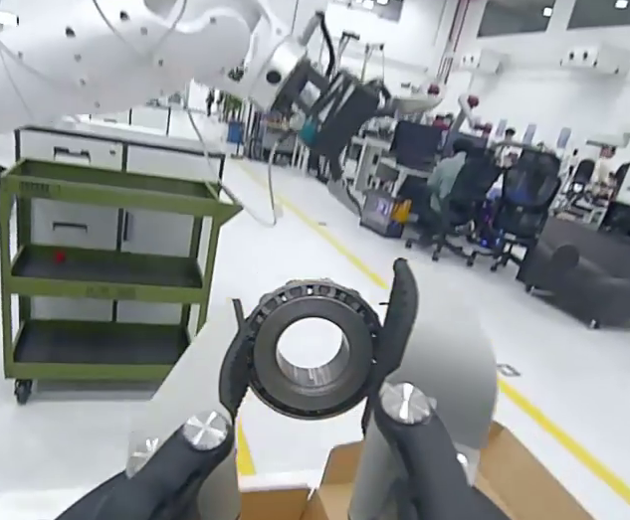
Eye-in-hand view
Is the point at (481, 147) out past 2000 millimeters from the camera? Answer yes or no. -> Yes
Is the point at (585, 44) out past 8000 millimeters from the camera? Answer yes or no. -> No
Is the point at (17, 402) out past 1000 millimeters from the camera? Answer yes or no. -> Yes
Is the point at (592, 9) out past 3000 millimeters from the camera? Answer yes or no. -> Yes
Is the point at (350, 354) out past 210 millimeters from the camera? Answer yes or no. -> No
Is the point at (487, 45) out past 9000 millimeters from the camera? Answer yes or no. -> No
